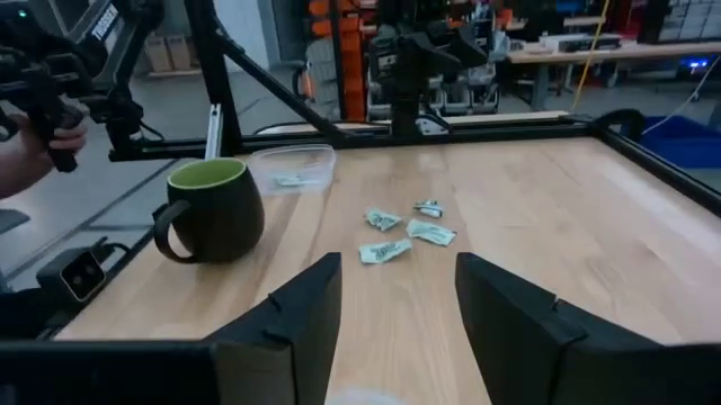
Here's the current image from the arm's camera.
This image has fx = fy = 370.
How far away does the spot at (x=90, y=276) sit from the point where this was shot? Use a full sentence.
The image puts the spot at (x=90, y=276) at a depth of 0.397m.

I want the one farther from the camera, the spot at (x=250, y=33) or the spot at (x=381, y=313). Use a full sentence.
Seen from the camera, of the spot at (x=250, y=33) and the spot at (x=381, y=313) the further one is the spot at (x=250, y=33).

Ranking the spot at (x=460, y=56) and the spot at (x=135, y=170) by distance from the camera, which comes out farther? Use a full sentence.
Between the spot at (x=460, y=56) and the spot at (x=135, y=170), the more distant from the lens is the spot at (x=135, y=170).

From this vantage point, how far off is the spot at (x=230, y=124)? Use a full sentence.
By my estimate, the spot at (x=230, y=124) is 0.737m from the camera.

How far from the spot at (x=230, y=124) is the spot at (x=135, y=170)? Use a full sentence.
distance from the spot at (x=135, y=170) to the spot at (x=230, y=124) is roughly 2.942m

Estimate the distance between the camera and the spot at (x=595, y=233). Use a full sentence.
The camera sees the spot at (x=595, y=233) at a depth of 0.426m.

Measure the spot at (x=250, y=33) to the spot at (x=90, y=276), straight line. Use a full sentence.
The 3D distance between the spot at (x=250, y=33) and the spot at (x=90, y=276) comes to 5.435m.

